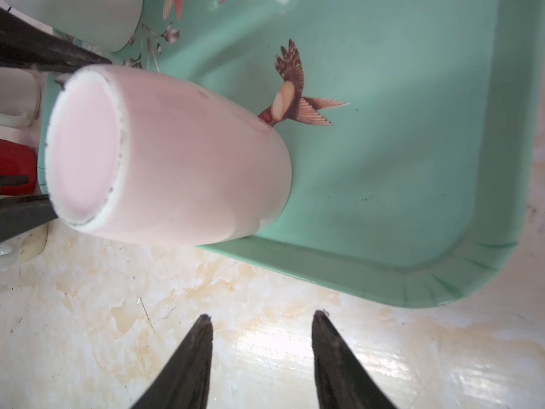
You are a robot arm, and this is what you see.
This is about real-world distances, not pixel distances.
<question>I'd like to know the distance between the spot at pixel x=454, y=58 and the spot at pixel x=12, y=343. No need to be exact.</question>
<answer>62 centimetres</answer>
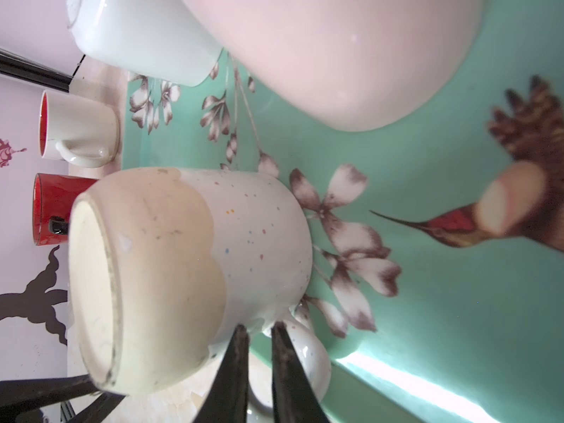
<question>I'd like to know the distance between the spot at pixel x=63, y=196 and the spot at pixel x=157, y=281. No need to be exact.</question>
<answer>31 centimetres</answer>
